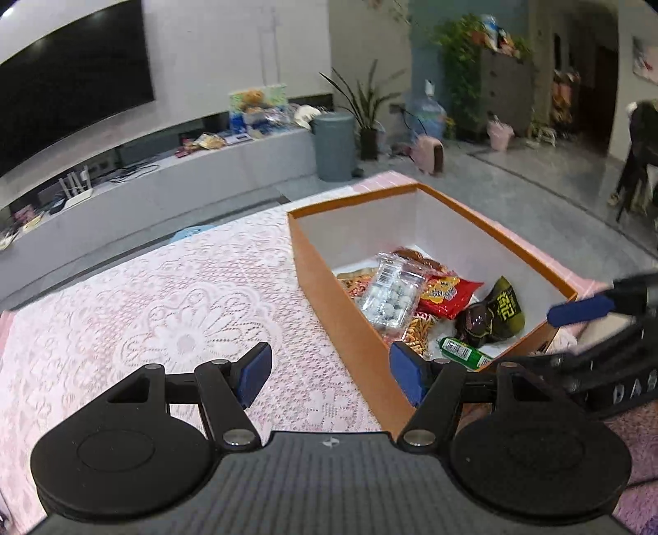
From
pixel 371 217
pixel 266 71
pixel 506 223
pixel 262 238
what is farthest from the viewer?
pixel 266 71

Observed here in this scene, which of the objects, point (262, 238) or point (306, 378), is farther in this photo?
point (262, 238)

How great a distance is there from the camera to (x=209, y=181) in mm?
1586

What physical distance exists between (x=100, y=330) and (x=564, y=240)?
1.773 meters

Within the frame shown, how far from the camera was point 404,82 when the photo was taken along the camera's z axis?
6.759 feet

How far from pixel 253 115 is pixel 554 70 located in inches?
169.73

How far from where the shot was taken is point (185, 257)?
525 millimetres

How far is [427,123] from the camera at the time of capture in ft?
7.047

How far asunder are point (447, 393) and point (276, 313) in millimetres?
339

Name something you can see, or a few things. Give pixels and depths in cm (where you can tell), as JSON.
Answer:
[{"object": "water jug", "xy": [428, 115]}, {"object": "green stick pack", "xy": [463, 350], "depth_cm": 30.4}, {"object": "pink lace tablecloth", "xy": [165, 313]}, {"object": "red bag", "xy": [448, 292], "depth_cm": 34.2}, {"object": "low grey TV bench", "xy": [165, 181], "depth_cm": 144.7}, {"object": "orange box", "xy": [341, 313], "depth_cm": 28.0}]

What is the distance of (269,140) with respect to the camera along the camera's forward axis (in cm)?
162.1

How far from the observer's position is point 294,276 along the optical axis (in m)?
0.459

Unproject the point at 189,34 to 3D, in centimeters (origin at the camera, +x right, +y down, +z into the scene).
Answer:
(-80.0, -137.6, 121.4)

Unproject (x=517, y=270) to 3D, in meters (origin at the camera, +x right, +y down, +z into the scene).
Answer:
(0.218, -0.005, 0.307)

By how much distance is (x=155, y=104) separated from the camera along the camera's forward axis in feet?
4.499

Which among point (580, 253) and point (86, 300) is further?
point (580, 253)

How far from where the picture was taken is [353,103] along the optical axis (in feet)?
6.051

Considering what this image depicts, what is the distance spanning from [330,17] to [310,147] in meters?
0.991
